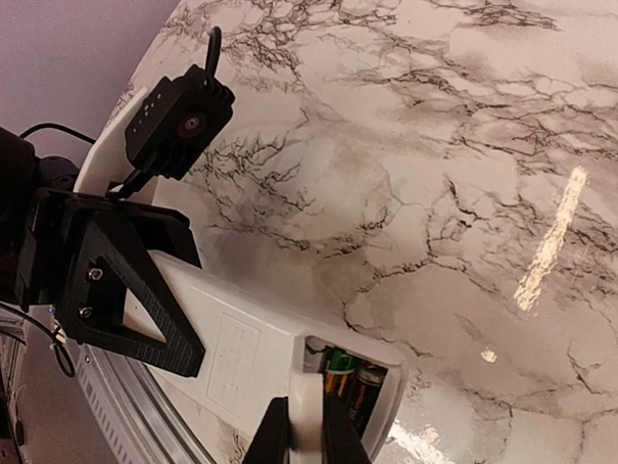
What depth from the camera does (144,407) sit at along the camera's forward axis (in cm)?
27.6

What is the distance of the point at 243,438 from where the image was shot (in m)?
0.216

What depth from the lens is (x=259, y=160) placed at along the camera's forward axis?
26.8 cm

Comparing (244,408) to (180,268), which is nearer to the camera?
(244,408)

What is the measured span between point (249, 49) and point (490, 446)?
37.2 cm

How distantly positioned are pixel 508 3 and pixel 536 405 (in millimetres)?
250

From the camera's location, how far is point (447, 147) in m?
0.191

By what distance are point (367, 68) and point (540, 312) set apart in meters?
0.194

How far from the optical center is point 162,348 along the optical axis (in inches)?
5.16

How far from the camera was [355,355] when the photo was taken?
102mm

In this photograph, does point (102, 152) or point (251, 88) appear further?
point (251, 88)

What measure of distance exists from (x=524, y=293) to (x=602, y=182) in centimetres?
7.3

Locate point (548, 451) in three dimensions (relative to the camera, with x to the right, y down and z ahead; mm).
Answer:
(119, 107, 122)

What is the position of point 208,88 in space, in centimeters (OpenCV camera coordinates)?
(-4.4, -6.3, 14.2)

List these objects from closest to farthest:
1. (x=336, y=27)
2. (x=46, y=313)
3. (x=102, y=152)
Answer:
(x=102, y=152) → (x=336, y=27) → (x=46, y=313)

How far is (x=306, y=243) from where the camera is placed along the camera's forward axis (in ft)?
0.745

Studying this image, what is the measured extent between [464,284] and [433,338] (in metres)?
0.032

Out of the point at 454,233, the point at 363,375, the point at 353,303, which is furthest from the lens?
the point at 353,303

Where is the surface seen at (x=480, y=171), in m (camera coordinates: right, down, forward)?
(0.095, -0.033, 0.177)

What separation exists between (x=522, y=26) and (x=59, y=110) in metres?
0.632

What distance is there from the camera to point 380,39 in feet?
0.771

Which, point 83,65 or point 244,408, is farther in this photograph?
point 83,65

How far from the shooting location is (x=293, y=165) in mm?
248
